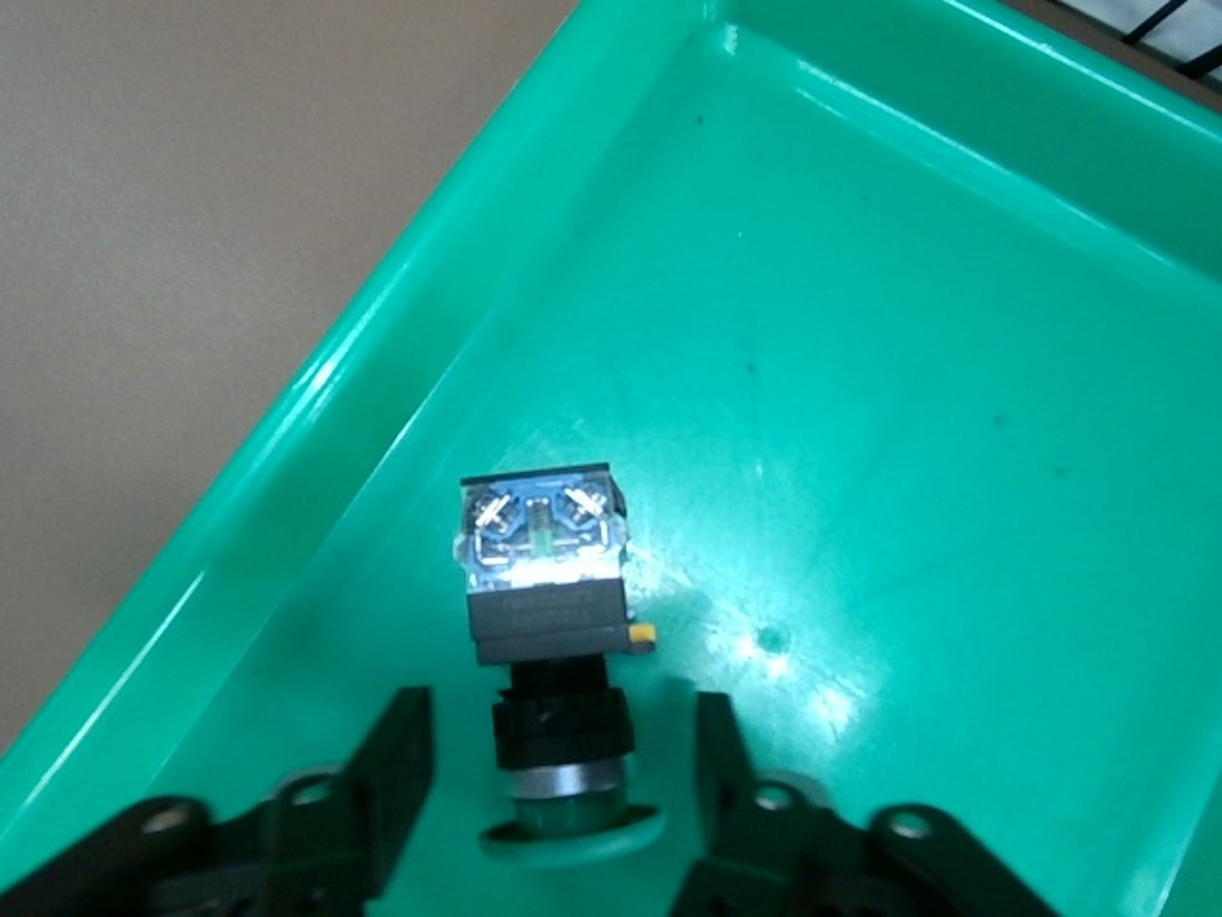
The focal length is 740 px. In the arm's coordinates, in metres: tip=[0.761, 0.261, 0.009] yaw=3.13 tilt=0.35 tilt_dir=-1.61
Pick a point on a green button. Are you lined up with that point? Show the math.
Green button: at (543, 629)
Where the gripper would land: (567, 730)
Offset right in the image ≈ -0.003 m
Offset up in the image ≈ 0.022 m
Image right, in the arm's axes = (cos(yaw), sin(yaw)) = (cos(3.13), sin(3.13)) = (-1.000, 0.012)
Image up, in the arm's axes = (-sin(yaw), cos(yaw)) = (-0.012, -1.000)
Move = offset right × image right + offset up × image up = -0.003 × (-1.000, 0.012) + 0.022 × (-0.012, -1.000) = (0.003, -0.022) m
New position = tip + move = (0.761, 0.261) + (0.003, -0.022) = (0.764, 0.239) m
Length of the move = √(0.003² + (-0.022)²) = 0.022 m
Lined up (within 0.02 m)? 0.022 ≥ 0.02, so no
